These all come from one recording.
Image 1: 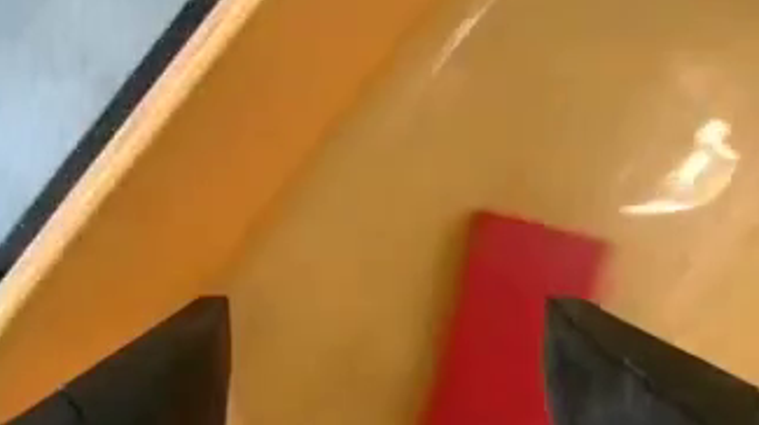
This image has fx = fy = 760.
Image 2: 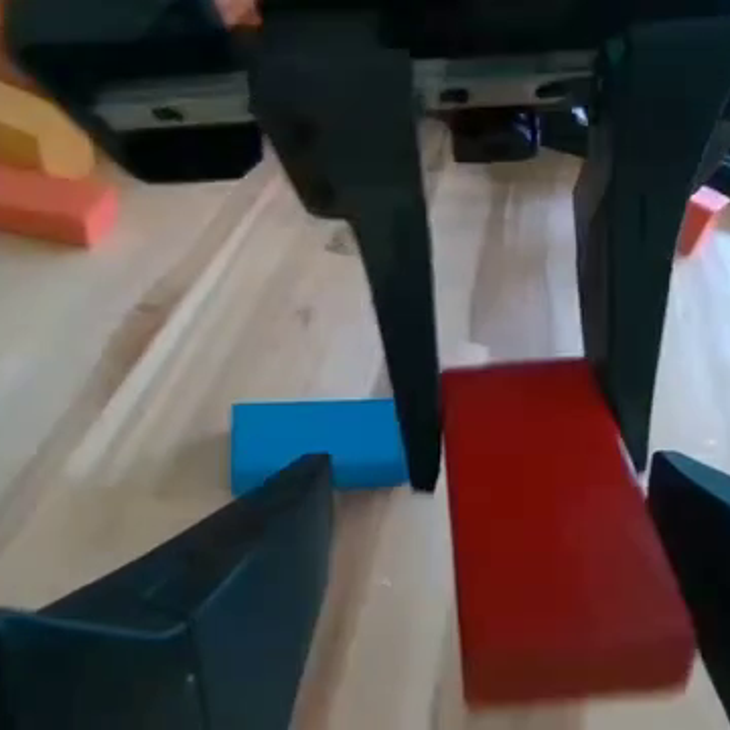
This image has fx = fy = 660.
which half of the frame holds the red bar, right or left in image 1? right
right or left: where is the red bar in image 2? right
